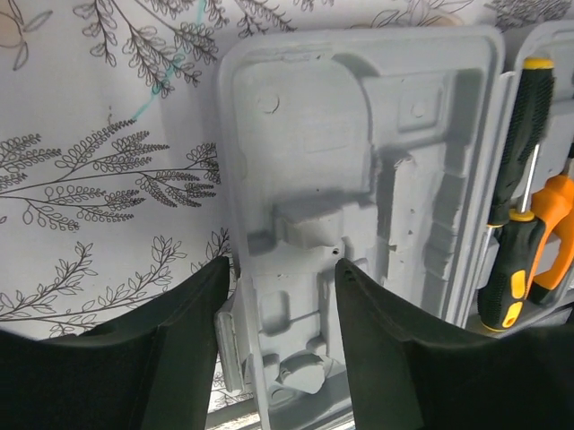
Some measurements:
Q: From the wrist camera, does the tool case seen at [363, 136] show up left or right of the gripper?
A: right
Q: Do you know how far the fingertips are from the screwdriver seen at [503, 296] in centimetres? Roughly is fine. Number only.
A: 16
